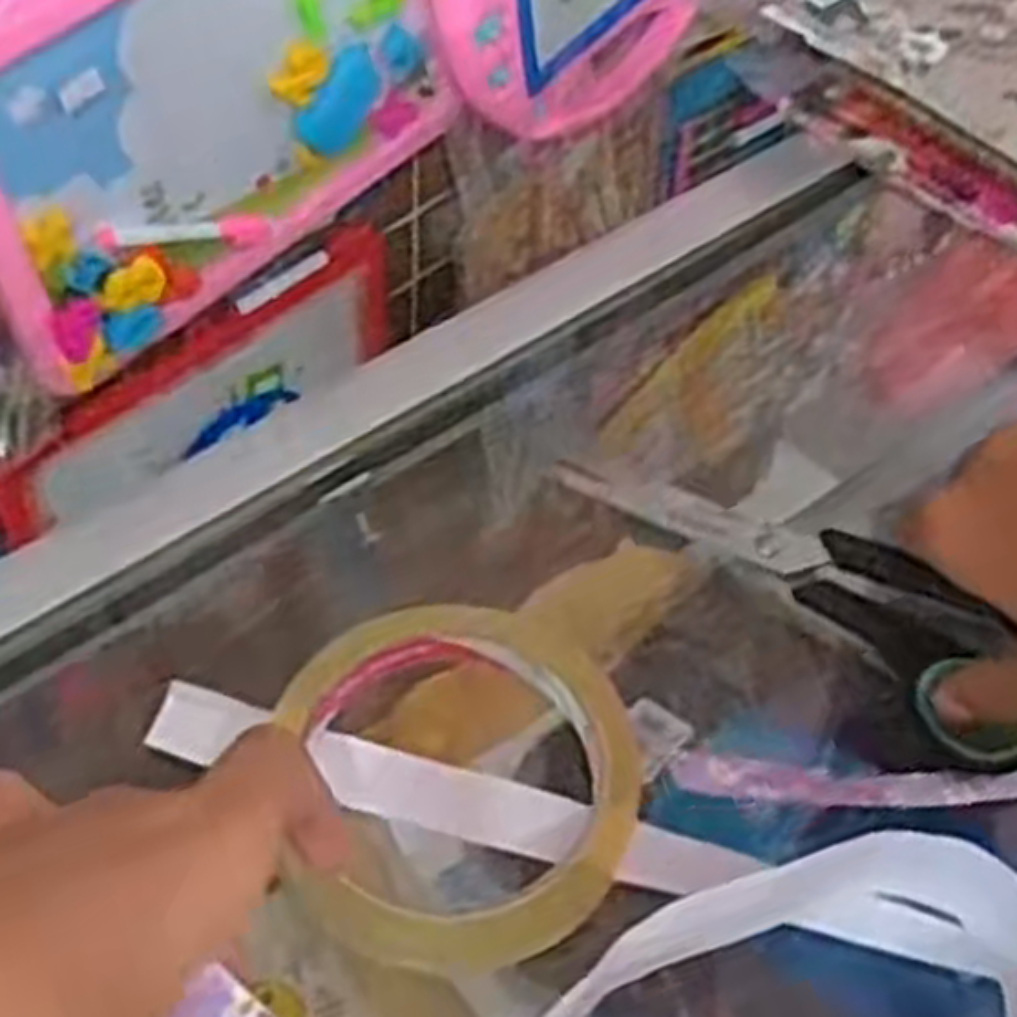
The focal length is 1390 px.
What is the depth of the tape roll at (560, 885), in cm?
35.2
